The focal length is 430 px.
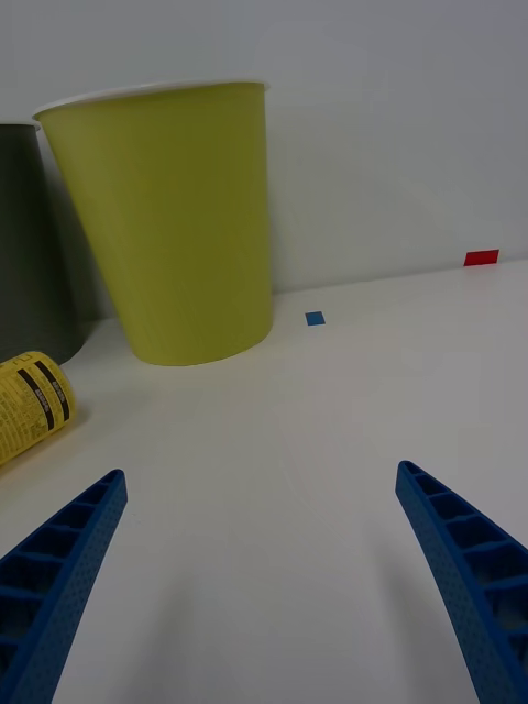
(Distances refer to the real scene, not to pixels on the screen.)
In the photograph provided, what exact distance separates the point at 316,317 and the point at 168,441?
23.8 cm

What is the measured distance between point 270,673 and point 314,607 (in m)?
0.032

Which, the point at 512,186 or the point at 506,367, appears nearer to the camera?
the point at 506,367

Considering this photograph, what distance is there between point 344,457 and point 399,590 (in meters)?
0.093

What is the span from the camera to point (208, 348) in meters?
0.412

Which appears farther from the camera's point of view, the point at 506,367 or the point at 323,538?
the point at 506,367

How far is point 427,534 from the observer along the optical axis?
0.121 meters

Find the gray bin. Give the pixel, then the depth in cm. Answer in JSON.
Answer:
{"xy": [28, 253], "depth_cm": 40.8}

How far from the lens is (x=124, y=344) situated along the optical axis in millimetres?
489

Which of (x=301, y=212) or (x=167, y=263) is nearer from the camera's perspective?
(x=167, y=263)

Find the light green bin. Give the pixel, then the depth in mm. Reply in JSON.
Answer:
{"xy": [176, 220], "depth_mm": 351}

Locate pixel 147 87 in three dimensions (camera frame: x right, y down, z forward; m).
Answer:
(-0.080, -0.186, 0.300)

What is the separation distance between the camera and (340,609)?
0.185 metres

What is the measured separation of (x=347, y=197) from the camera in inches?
20.74

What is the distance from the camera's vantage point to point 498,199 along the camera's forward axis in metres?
0.537

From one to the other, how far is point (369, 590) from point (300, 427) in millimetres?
128

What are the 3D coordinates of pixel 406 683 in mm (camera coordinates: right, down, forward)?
(53, 122, 157)

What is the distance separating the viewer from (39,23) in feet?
1.404

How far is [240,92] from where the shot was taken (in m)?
0.330
